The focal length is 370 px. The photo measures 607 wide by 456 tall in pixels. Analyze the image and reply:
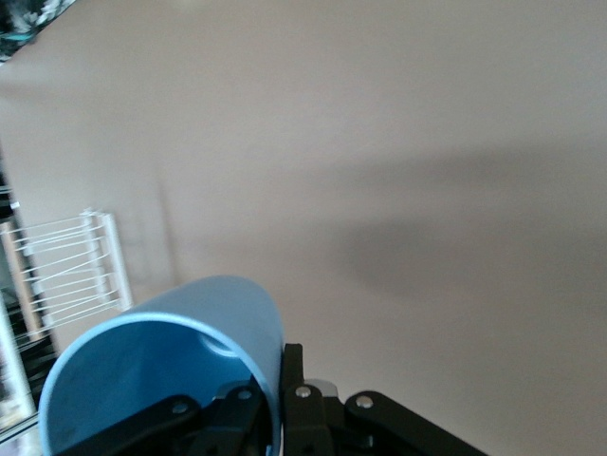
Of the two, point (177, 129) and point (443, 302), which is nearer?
point (443, 302)

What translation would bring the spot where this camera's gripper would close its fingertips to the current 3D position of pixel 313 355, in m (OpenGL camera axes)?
(0.021, -0.114, -0.341)

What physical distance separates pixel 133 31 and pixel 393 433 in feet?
2.287

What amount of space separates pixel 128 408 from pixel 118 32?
67.1 cm

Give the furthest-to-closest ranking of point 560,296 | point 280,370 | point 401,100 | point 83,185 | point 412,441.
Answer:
point 83,185 > point 401,100 > point 560,296 > point 280,370 > point 412,441

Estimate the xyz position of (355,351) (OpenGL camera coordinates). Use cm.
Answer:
(6.1, -15.1, -45.6)

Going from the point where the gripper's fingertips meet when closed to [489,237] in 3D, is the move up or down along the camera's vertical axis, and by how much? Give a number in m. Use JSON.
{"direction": "up", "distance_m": 0.053}

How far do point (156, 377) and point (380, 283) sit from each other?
27.9cm

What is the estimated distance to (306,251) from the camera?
46.8cm

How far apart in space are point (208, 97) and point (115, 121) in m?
0.298

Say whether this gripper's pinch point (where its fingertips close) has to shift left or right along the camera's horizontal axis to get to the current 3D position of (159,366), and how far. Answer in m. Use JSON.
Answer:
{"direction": "left", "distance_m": 0.062}

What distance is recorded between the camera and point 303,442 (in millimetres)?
87

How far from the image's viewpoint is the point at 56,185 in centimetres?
100.3

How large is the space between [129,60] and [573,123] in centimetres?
64.8

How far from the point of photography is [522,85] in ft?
0.924

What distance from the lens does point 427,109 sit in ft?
1.088

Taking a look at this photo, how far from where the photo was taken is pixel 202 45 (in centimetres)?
49.9

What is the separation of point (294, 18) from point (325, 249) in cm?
26.1

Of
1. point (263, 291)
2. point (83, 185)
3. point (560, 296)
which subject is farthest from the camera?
point (83, 185)

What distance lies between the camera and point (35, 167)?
3.545 feet

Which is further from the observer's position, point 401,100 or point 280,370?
point 401,100

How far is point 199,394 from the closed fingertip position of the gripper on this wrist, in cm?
5.8

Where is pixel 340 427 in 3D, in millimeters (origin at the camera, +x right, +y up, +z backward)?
(10, -58, -108)

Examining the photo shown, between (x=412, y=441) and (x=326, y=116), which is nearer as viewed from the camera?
(x=412, y=441)

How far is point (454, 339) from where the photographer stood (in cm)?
36.9

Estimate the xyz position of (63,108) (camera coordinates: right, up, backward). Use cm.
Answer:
(-56.9, 28.2, -85.1)

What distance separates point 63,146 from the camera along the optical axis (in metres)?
0.907
